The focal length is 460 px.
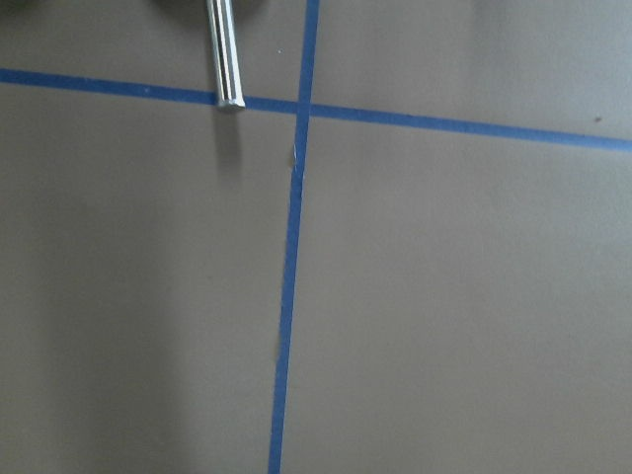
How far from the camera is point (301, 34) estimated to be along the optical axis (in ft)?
1.163

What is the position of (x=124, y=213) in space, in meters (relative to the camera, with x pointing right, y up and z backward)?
(-0.144, 0.016, -0.343)

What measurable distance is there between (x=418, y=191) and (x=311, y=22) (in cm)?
15.8

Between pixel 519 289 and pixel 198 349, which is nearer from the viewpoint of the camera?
pixel 198 349

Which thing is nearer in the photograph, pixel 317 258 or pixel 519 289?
pixel 317 258

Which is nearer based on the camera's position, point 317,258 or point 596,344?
point 317,258

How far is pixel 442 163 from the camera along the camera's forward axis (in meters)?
0.379

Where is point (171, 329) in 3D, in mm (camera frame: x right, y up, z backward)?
(-113, -73, -353)

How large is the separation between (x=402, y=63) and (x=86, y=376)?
1.138 ft

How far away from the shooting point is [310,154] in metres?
0.362

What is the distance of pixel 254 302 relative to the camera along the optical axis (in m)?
0.362

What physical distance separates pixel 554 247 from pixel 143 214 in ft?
1.130

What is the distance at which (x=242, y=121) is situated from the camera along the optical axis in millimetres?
352

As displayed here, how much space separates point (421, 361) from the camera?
1.270ft

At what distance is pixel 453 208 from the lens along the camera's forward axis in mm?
383

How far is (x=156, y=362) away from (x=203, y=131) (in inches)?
7.15

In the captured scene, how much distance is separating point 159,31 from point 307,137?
0.440ft

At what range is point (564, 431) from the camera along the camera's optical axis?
16.26 inches

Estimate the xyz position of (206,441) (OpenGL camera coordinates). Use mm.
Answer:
(-88, -164, -363)

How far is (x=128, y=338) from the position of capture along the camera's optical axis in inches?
13.73

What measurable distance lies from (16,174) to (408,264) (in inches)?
12.02
